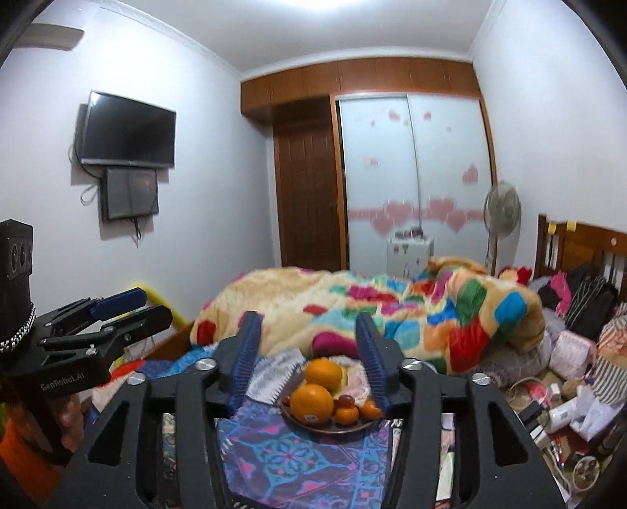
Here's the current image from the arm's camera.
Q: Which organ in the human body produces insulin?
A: The pancreas
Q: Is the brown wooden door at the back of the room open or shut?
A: The brown wooden door is shut.
Q: Compute the depth of point [220, 280] in camera coordinates. No need to be exact.
A: Approximately 82in
Q: Determine the distance from point [146, 277] to the oranges at [312, 399]. No need to be exact.
A: Approximately 56in
Q: camera to point [505, 332] distance pls
No need to be exact.
A: Approximately 18in
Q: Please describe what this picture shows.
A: The picture shows a cluttered bedroom seen past black gripper jaws, with round orange fruit in a dish on a patterned blue cloth, a colourful blanket on a bed, a wall-mounted television and a wardrobe decorated with pink hearts.
Q: Find the depth of the plate at [333, 429]. No need to be exact.
A: Approximately 12in
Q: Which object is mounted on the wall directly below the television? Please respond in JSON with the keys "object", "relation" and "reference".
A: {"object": "black box", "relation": "below", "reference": "television"}
